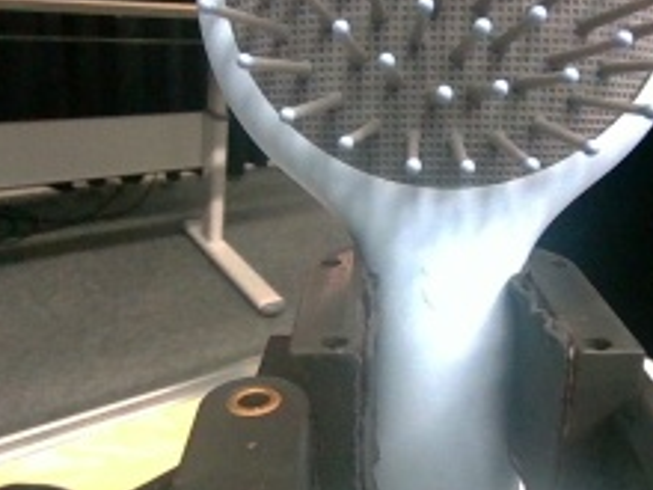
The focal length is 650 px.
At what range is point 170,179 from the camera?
2.234m

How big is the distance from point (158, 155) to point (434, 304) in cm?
167.5

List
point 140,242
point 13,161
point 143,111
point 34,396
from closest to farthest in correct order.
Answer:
point 34,396
point 13,161
point 143,111
point 140,242

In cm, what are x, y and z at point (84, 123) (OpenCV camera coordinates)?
(-55.2, -27.8, 154.5)

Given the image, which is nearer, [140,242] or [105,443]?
[105,443]

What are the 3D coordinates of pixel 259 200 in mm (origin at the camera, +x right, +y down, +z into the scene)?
(-220, -147, 2214)

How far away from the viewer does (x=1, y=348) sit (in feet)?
4.632

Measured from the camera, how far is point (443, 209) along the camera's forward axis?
0.262 ft

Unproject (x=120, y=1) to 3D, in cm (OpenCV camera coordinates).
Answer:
(-28.8, -34.2, 95.1)

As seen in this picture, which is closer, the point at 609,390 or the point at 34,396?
the point at 609,390

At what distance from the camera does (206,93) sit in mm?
1713

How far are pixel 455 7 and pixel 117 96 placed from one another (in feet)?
5.402

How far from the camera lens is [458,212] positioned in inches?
3.14

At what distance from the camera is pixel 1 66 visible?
1450mm

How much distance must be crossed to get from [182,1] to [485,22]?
1.009m

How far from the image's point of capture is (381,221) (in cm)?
8.1

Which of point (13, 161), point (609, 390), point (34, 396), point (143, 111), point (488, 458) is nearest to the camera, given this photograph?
point (609, 390)

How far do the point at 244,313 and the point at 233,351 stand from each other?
154 mm

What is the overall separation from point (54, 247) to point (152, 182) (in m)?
0.485

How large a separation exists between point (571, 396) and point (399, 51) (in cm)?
4.7

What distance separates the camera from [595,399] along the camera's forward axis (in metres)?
0.070

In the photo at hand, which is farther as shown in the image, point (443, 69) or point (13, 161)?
point (13, 161)

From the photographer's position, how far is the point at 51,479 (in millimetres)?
375
